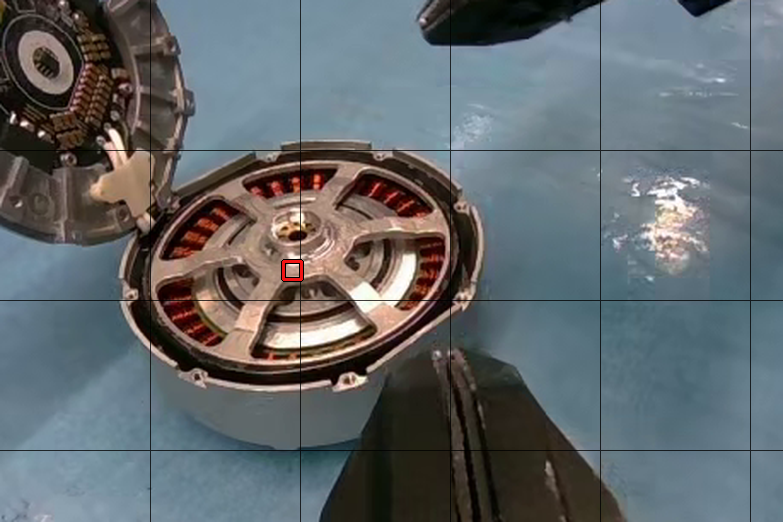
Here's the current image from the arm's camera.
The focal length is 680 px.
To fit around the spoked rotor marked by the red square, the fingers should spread three inches.
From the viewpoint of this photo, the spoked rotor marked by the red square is six inches away.
